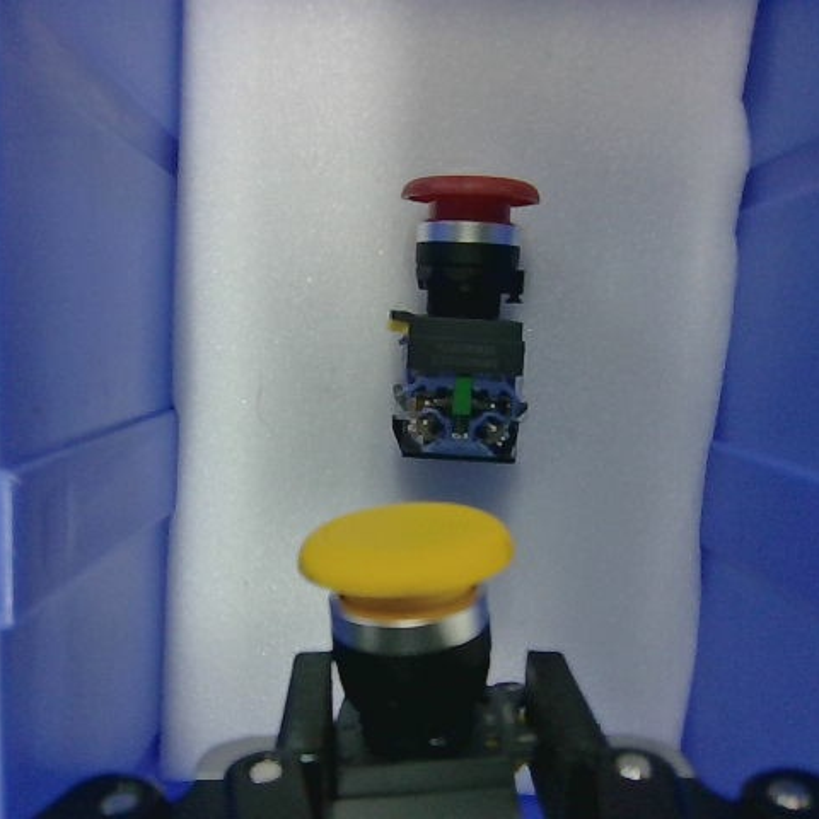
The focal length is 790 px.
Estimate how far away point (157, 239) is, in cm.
23.0
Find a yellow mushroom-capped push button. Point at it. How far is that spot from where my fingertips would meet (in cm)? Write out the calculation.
Where the fingertips would meet: pixel (439, 696), depth ≈ 16.0 cm
Yellow mushroom-capped push button: pixel (408, 550), depth ≈ 13.9 cm
Ahead = object depth - fingertip depth = 13.9 - 16.0 = -2.1 cm
Right of the fingertips ≈ -0.7 cm
Down from the fingertips ≈ -3.3 cm
Straight-line distance = √(ahead² + right² + down²) = √((-2.1)² + (-0.7)² + (-3.3)²) = 4.0 cm
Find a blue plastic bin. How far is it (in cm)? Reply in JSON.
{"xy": [86, 429], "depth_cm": 18.5}
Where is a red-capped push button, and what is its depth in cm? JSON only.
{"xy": [463, 333], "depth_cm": 21.7}
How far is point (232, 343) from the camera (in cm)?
24.7
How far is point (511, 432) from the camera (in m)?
0.224
